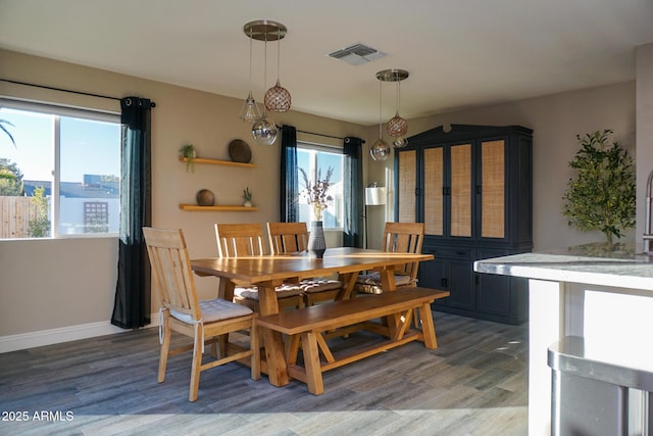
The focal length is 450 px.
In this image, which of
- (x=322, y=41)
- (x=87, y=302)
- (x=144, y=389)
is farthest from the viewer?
(x=87, y=302)

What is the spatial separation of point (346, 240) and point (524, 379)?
356 centimetres

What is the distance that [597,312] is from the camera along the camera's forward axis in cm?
153

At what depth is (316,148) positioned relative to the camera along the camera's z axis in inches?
241

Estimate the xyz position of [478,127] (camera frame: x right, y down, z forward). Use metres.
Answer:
(1.68, -1.01, 4.96)

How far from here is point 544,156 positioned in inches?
197

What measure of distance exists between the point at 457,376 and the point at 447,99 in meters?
3.24

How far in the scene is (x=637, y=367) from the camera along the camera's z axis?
4.16 ft

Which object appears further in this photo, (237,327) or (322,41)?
(322,41)

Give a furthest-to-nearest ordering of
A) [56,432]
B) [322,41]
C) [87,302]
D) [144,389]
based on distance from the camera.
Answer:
[87,302], [322,41], [144,389], [56,432]

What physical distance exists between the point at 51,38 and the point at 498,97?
4369mm

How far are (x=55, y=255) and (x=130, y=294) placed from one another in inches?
28.2

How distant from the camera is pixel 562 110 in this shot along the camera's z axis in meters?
4.87

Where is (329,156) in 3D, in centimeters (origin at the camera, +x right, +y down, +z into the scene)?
(4, -87, 639)

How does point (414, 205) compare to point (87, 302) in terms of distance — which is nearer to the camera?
point (87, 302)

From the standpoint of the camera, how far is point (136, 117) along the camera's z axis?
4.27 m

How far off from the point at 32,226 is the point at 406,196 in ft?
13.0

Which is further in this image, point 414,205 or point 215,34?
point 414,205

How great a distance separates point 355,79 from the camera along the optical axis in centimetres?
445

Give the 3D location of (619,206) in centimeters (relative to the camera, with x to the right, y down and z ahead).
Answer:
(274, -10, 418)

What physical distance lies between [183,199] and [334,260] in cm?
206

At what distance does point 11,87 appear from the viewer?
370 cm

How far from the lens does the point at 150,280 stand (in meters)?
4.43
